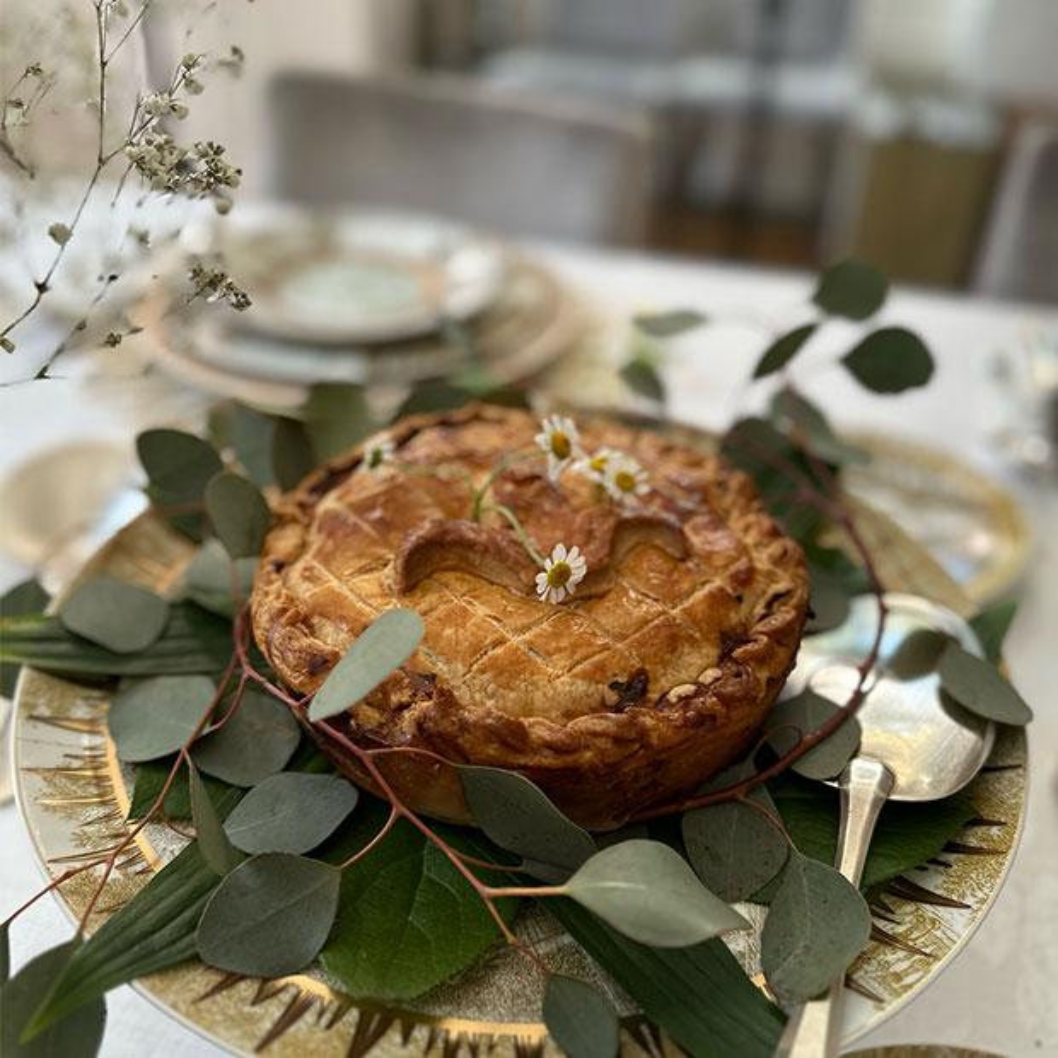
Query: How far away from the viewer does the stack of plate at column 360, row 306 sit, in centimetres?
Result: Approximately 110.8 cm.
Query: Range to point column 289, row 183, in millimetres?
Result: Approximately 1519 mm.
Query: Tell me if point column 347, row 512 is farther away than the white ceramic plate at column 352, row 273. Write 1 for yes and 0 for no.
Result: 0
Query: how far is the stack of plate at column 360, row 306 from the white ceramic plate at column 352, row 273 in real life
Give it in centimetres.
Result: Approximately 5.2 cm.
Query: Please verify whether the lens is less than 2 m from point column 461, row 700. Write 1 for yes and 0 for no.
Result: 1
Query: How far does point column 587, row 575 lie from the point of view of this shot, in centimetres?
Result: Approximately 74.4 cm.
